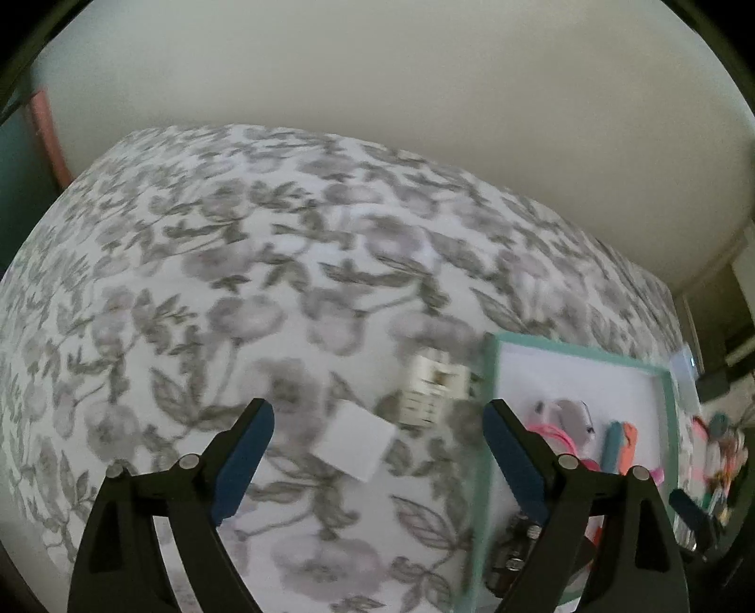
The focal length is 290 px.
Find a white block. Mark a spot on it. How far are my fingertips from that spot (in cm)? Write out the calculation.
Where the fingertips would meet: at (375, 400), depth ≈ 13.1 cm
White block: at (355, 441), depth ≈ 16.7 cm
Ahead = object depth - fingertip depth = 16.7 - 13.1 = 3.6 cm
Right of the fingertips ≈ -1.3 cm
Down from the fingertips ≈ 3.7 cm
Total distance = sqrt(ahead^2 + right^2 + down^2) = sqrt(3.6^2 + (-1.3)^2 + 3.7^2) = 5.3 cm
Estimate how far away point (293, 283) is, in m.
0.246
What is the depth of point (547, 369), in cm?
23.2
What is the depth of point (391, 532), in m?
0.165
